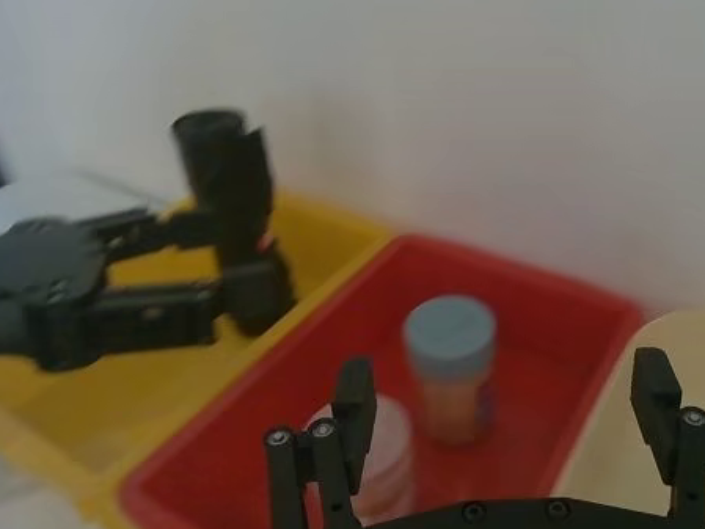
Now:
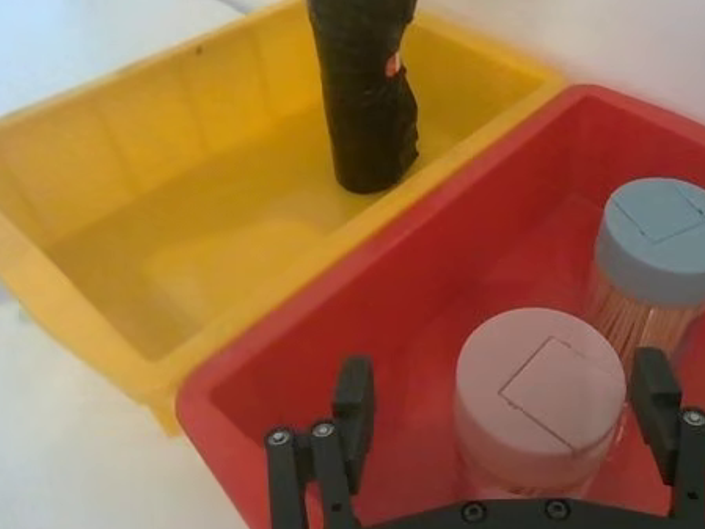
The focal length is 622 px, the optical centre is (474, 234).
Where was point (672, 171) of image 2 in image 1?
[471, 287]
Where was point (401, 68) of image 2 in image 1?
[271, 243]
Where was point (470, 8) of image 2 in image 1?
[321, 188]
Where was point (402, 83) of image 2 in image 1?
[273, 254]
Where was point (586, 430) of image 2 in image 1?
[383, 461]
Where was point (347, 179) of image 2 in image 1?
[241, 327]
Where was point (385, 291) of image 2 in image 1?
[265, 402]
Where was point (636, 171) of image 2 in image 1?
[450, 290]
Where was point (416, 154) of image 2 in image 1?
[294, 300]
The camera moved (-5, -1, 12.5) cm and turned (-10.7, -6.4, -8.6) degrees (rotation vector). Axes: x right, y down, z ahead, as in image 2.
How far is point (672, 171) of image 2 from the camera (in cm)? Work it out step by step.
Match in image 1: (471, 287)
Lens distortion: small
Corrected for the turn = (471, 287) rotated by (10.7, 6.4, 8.6) degrees = (542, 175)
Shift in x = 542 − 672 = -130 px
Pixels from centre = 542 − 474 = 68 px
Depth = (focal length × move right − pixels from centre × move ahead) ÷ shift = (622 × (-5) − 68 × 12.5) ÷ (-130) = (-3110 − 850) ÷ (-130) = -3960 ÷ (-130) = 30.5 cm
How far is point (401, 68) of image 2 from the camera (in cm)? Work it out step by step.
Match in image 1: (271, 243)
Lens distortion: small
Corrected for the turn = (271, 243) rotated by (10.7, 6.4, 8.6) degrees = (352, 102)
Shift in x = 352 − 401 = -49 px
Pixels from centre = 352 − 474 = -122 px
Depth = (focal length × move right − pixels from centre × move ahead) ÷ shift = (622 × (-5) − (-122) × 12.5) ÷ (-49) = (-3110 − (-1525)) ÷ (-49) = -1585 ÷ (-49) = 32.3 cm
